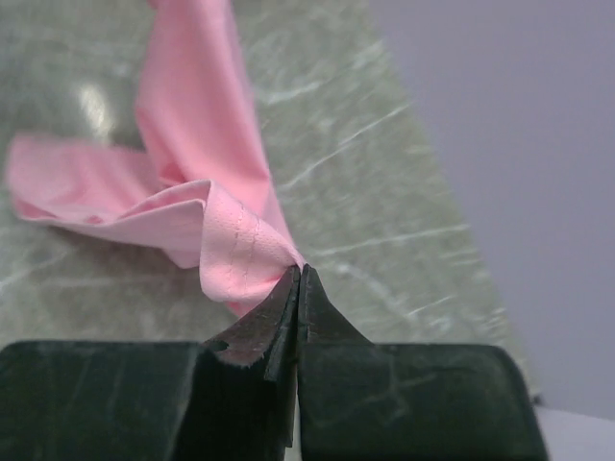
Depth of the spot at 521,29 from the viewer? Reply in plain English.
The z-distance from the camera to the spot at 521,29 is 490 millimetres.
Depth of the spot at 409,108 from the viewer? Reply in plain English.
The z-distance from the camera to the spot at 409,108 is 673 millimetres.
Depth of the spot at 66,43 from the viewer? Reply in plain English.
The z-distance from the camera to the spot at 66,43 is 438 millimetres.
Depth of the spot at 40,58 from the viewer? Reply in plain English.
The z-distance from the camera to the spot at 40,58 is 422 millimetres.
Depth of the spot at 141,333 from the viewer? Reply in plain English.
The z-distance from the camera to the spot at 141,333 is 411 millimetres.
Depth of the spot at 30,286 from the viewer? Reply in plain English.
The z-distance from the camera to the spot at 30,286 is 375 millimetres.
